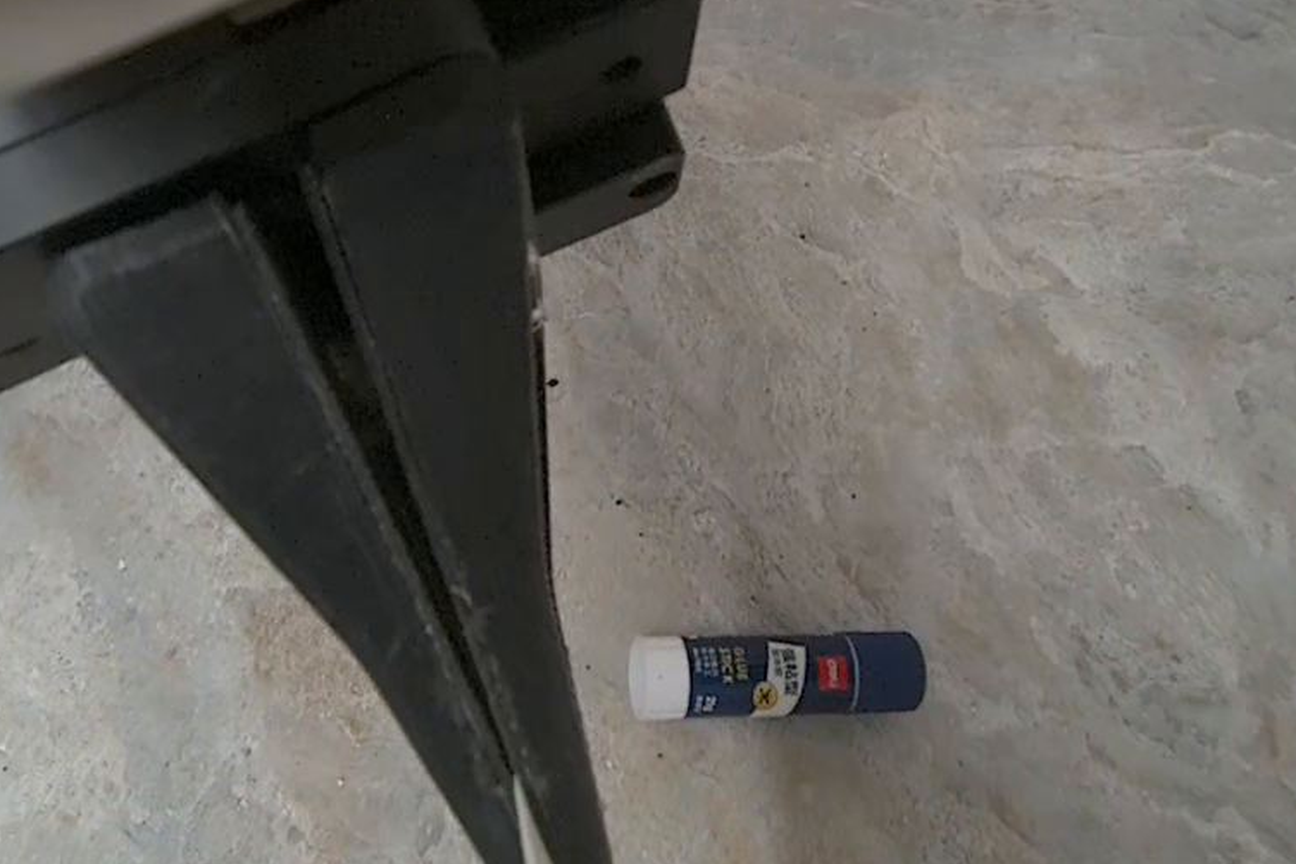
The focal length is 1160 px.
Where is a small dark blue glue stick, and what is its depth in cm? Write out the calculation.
Location: (688, 676)
Opposite edges: (628, 679), (924, 672)
Apparent span = √((924 - 628)² + (679 - 672)²) = 296 px
Physical span ≈ 10.2 cm
Depth = focal length × physical span / apparent span = 1160 × 10.2 / 296 = 40.0 cm
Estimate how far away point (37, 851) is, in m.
0.342
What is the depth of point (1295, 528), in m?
0.472
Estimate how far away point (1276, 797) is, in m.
0.418
